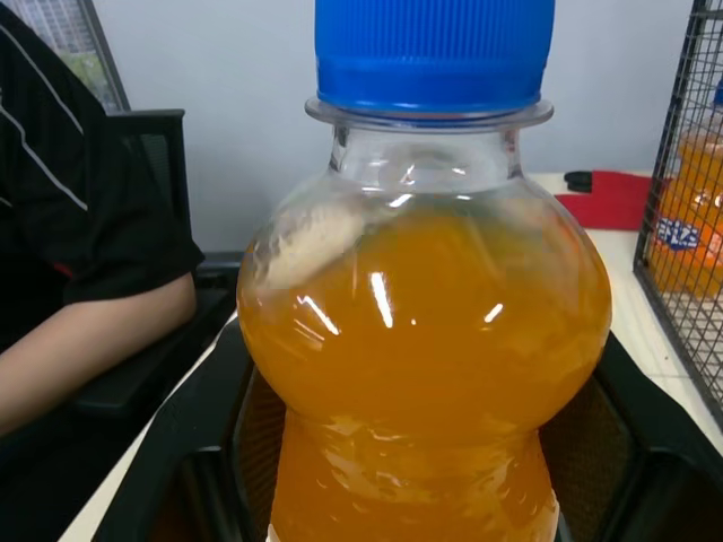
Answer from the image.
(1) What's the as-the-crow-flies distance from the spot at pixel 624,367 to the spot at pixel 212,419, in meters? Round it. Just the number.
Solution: 0.06
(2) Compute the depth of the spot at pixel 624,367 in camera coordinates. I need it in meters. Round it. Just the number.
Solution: 0.07
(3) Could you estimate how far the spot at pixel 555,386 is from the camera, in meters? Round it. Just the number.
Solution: 0.06
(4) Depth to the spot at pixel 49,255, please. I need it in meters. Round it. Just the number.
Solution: 0.40
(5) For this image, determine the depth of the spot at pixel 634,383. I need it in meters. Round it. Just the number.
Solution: 0.07
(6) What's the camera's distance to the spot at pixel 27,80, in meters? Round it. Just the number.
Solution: 0.36
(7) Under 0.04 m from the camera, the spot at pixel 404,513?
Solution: No
